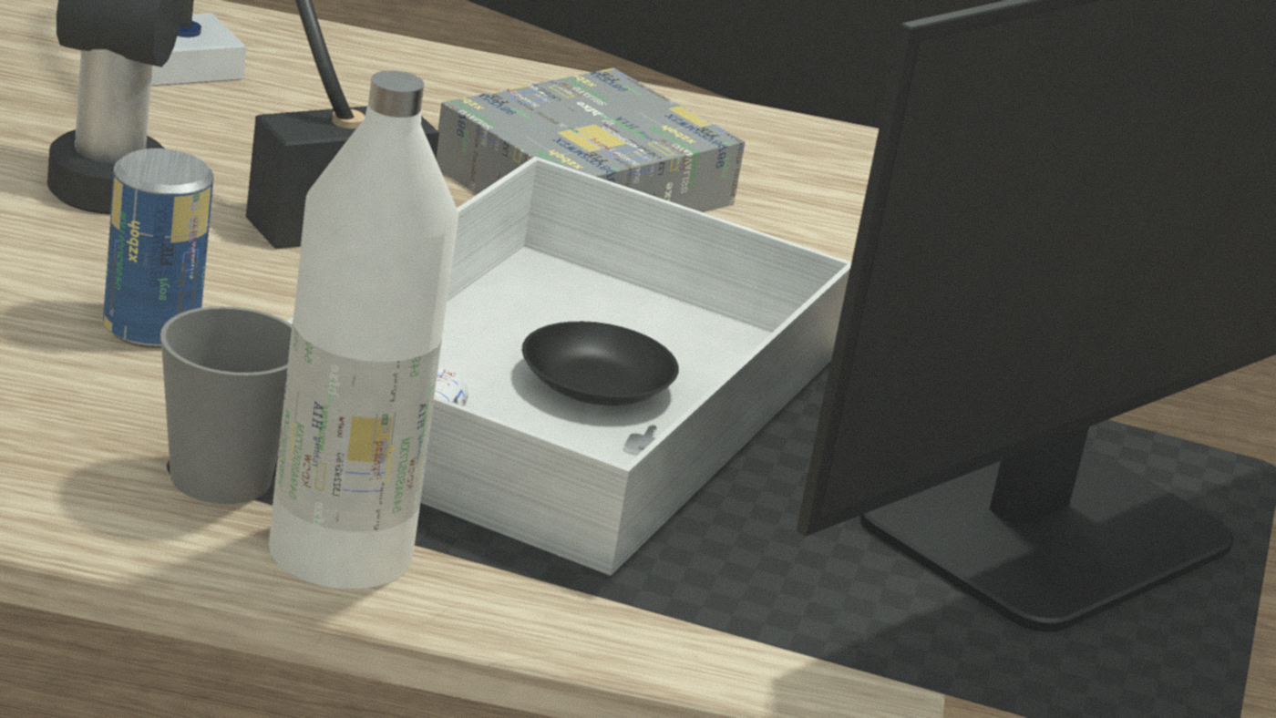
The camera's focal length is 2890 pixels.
Prompt: Which is bigger in real life, the bottle near (365, 350) or the can near (156, 242)?
Options: the can | the bottle
Response: the bottle

Prompt: Tell me the width of the bottle near (365, 350) in the real world.
Options: 0.2 ft | 0.3 ft
Response: 0.3 ft

Prompt: Determine whether the can near (156, 242) is narrower than 0.5 ft.
Options: Yes | No
Response: Yes

Prompt: what is distance of the can near (156, 242) to the camera
Options: 9.3 ft | 6.3 ft | 4.2 ft
Response: 6.3 ft

